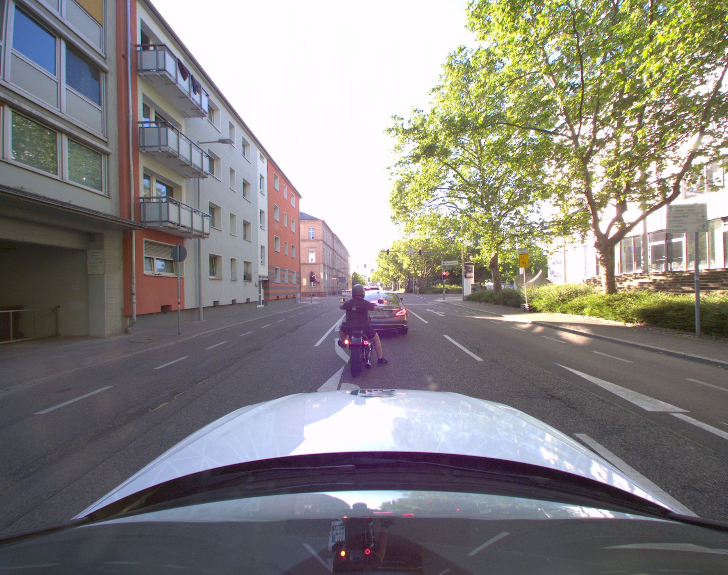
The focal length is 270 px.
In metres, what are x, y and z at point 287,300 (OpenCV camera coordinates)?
(-8.19, 1.42, 27.37)

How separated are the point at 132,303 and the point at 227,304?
21.2ft

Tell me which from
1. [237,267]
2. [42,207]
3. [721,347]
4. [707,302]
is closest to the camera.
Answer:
[721,347]

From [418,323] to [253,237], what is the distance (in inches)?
553

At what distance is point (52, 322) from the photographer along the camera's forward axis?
357 inches

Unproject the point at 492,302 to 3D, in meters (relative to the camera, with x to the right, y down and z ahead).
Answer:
(9.21, 1.21, 20.33)

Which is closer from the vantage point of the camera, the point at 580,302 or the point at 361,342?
the point at 361,342

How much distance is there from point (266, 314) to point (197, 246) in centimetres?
550

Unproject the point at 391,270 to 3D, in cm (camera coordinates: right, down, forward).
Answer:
(634, -410, 7541)

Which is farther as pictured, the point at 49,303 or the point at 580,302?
the point at 580,302

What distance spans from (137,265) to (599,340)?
602 inches

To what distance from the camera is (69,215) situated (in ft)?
24.1

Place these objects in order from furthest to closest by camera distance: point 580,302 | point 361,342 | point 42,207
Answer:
1. point 580,302
2. point 42,207
3. point 361,342

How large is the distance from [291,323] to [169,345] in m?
4.96

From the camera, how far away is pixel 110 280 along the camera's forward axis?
903 centimetres

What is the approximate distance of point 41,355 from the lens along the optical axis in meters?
6.71

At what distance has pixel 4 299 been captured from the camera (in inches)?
358

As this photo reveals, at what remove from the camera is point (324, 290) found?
5008cm

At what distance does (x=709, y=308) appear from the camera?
753cm

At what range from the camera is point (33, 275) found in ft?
29.8

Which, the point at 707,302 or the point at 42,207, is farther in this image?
the point at 707,302

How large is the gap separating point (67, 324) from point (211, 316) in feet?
19.0

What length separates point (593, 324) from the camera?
32.0 feet
